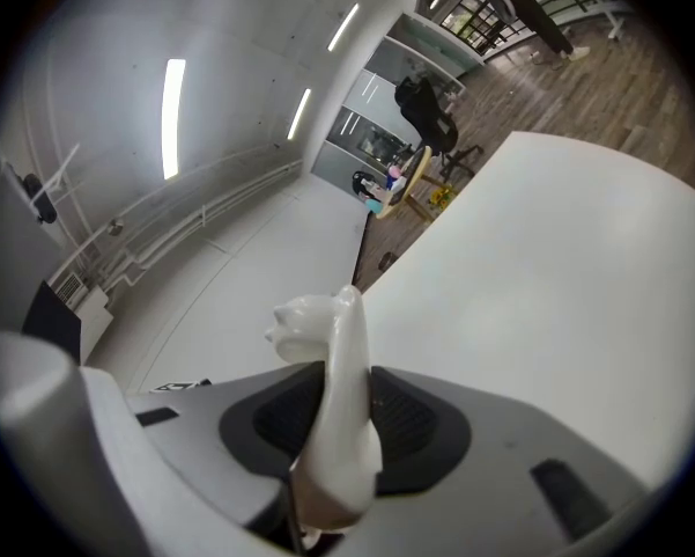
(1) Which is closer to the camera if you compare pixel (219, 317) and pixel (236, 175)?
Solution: Pixel (219, 317)
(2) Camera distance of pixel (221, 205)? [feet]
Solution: 7.8ft
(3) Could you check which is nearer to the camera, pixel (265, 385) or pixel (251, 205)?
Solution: Pixel (265, 385)
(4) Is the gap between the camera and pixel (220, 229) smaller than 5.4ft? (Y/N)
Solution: N
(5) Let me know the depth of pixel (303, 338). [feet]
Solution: 0.4ft
